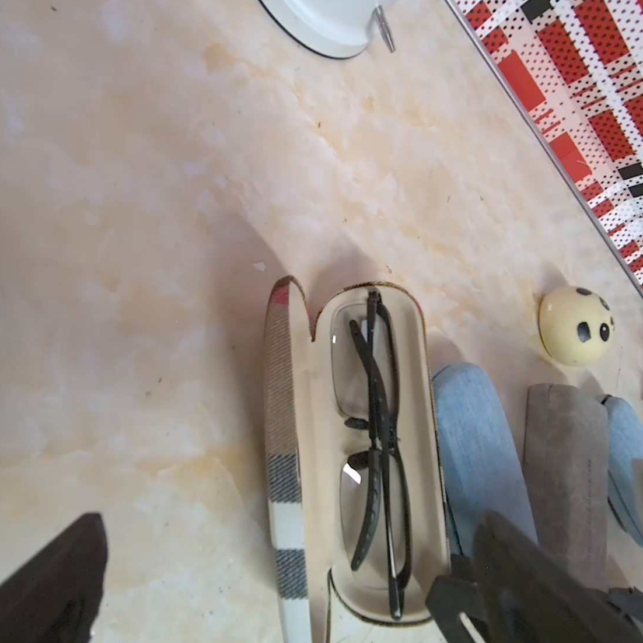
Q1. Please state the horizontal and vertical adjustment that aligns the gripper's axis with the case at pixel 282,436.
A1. left by 0.1 inches / down by 0.8 inches

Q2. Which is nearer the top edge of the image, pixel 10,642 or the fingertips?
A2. the fingertips

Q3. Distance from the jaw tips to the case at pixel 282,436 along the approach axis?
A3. about 2.1 inches

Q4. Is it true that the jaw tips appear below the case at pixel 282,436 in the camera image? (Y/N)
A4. Y

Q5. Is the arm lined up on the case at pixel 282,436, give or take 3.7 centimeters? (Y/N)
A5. Y

